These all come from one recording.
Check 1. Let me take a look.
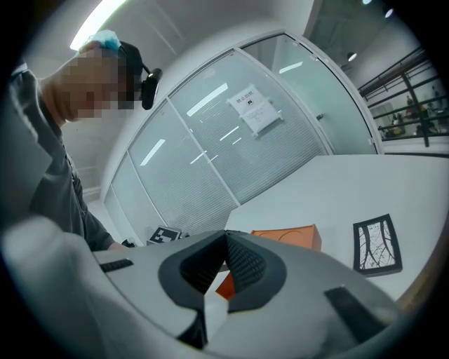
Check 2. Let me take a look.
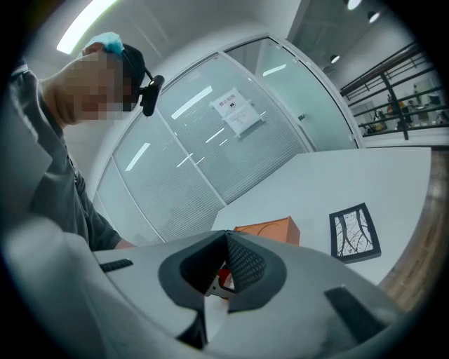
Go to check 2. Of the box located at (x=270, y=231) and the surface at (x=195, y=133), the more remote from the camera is the surface at (x=195, y=133).
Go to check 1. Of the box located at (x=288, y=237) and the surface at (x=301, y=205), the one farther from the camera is the surface at (x=301, y=205).
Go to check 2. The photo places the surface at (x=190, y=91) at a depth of 1001 mm.
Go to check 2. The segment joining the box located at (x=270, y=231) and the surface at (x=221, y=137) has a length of 958 mm.
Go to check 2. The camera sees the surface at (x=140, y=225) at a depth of 1302 mm.
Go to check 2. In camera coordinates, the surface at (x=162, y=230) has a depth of 1257 mm.
